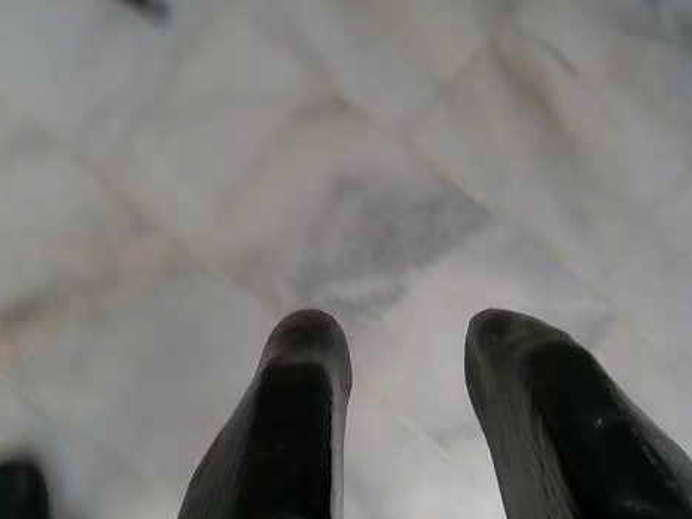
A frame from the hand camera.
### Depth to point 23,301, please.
26.5 inches

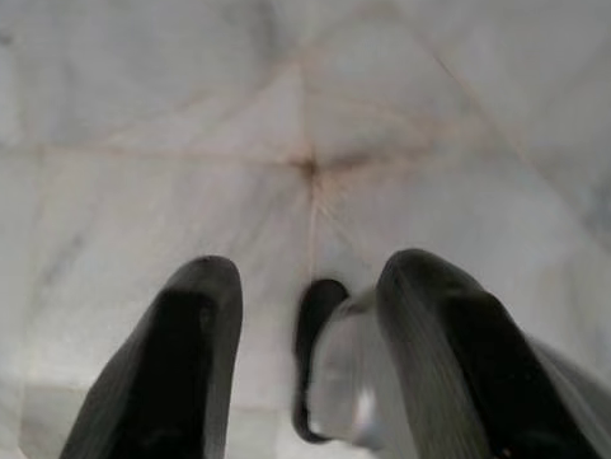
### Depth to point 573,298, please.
26.8 inches

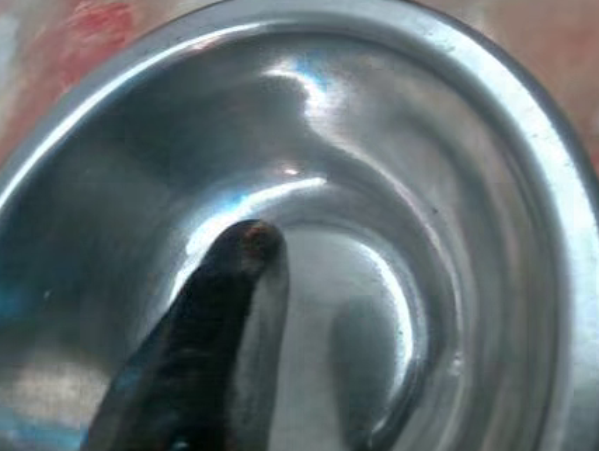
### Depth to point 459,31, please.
3.3 inches

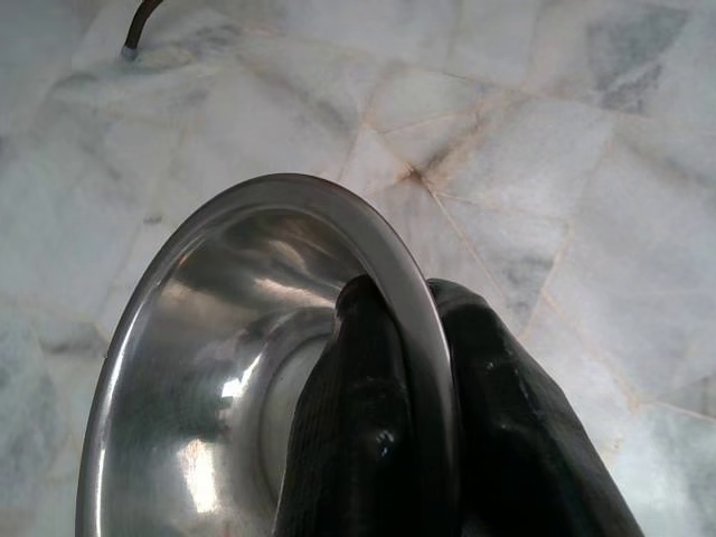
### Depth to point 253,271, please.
5.5 inches

